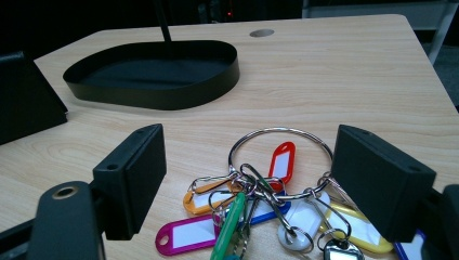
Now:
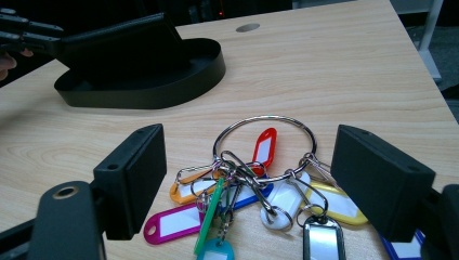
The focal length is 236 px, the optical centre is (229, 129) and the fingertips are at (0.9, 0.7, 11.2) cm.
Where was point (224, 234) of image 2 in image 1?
[243, 252]
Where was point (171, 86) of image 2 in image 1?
[186, 88]
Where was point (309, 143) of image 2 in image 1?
[327, 161]
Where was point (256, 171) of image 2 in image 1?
[273, 187]
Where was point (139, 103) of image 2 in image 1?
[149, 102]
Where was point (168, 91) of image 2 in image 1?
[182, 93]
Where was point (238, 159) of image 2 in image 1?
[258, 174]
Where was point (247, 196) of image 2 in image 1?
[264, 212]
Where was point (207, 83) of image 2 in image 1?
[221, 88]
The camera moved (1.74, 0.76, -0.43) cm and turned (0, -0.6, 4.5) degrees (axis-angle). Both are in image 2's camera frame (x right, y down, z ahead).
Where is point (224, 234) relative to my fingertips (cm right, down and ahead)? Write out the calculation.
In image 1: (243, 252)
Lens distortion: small
Without the rotation = (243, 252) rotated by (0, 0.6, -4.5) degrees = (255, 251)
Parallax in x = 255 - 224 = 31 px
Pixels from centre = 255 - 229 = 26 px
Depth = (focal length * move right - pixels from centre * move ahead) / parallax = (236 * 1.74 - 26 * (-0.43)) / 31 = (410.64 - (-11.18)) / 31 = 421.82 / 31 = 13.6 cm
Right of the camera = (x - centre x) * depth / focal length = (224 - 229) * 13.6 / 236 = -0.3 cm
Down from the camera = (y - centre y) * depth / focal length = (234 - 129) * 13.6 / 236 = 6.1 cm
Offset = (right, down, depth) - fingertips = (-0.3, 6.1, 13.6) - (0.9, 0.7, 11.2) = (-1.2, 5.4, 2.4) cm
Between the fingers? no
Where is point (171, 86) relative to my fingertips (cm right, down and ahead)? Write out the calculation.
In image 1: (186, 88)
Lens distortion: small
Without the rotation = (186, 88) rotated by (0, 0.6, -4.5) degrees = (185, 91)
Parallax in x = 185 - 171 = 14 px
Pixels from centre = 185 - 229 = -44 px
Depth = (focal length * move right - pixels from centre * move ahead) / parallax = (236 * 1.74 - (-44) * (-0.43)) / 14 = (410.64 - 18.92) / 14 = 391.72 / 14 = 28.0 cm
Right of the camera = (x - centre x) * depth / focal length = (171 - 229) * 28.0 / 236 = -6.9 cm
Down from the camera = (y - centre y) * depth / focal length = (86 - 129) * 28.0 / 236 = -5.1 cm
Offset = (right, down, depth) - fingertips = (-6.9, -5.1, 28.0) - (0.9, 0.7, 11.2) = (-7.8, -5.8, 16.8) cm
Between the fingers? no
